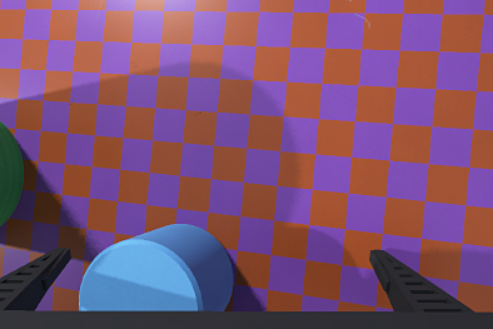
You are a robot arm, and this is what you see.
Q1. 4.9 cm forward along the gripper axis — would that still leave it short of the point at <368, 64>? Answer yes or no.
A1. no

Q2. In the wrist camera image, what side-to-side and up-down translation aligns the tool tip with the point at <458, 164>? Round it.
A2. right by 9 cm, up by 3 cm

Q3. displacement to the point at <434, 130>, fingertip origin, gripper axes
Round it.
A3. right by 8 cm, up by 4 cm, forward by 1 cm

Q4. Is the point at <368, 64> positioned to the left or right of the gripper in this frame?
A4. right

